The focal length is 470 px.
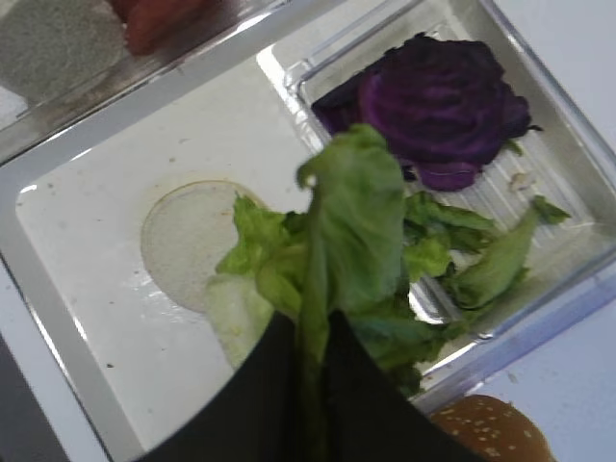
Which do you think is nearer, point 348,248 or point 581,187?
point 348,248

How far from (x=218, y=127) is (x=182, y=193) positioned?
0.054m

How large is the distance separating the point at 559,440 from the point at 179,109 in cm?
34.7

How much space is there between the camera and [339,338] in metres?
0.100

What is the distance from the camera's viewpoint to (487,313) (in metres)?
0.320

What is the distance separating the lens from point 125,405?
32.0 cm

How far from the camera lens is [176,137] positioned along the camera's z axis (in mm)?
336

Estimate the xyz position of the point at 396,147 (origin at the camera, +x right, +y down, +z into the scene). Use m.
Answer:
(0.055, -0.044, 0.302)

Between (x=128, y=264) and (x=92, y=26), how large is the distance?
156mm

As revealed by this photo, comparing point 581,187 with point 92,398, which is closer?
point 92,398

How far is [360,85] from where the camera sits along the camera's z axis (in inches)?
12.38

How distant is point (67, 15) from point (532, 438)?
1.141 ft

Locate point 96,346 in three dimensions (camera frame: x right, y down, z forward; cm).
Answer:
(-14.6, 8.9, 32.4)

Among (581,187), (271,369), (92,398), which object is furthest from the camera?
(581,187)

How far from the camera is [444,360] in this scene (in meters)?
0.322

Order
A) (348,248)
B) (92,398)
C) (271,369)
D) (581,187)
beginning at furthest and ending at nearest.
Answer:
(581,187) → (92,398) → (348,248) → (271,369)

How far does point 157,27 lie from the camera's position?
1.007 ft

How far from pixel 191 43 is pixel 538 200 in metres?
0.264

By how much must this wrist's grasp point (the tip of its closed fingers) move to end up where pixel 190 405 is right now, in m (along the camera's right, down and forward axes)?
(-0.081, 0.095, 0.200)

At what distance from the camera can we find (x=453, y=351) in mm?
322

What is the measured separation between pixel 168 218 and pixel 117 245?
0.042 meters

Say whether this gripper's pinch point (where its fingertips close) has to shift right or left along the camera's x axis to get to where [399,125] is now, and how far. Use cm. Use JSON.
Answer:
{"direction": "right", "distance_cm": 5.7}

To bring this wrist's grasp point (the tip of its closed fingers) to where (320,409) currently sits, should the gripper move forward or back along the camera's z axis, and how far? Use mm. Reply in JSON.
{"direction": "back", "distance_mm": 30}

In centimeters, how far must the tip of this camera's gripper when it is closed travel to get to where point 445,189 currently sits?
20.6

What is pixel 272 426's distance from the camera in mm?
70

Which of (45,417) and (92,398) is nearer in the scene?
(92,398)

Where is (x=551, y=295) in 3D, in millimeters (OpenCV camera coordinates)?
(166, 55, 327)
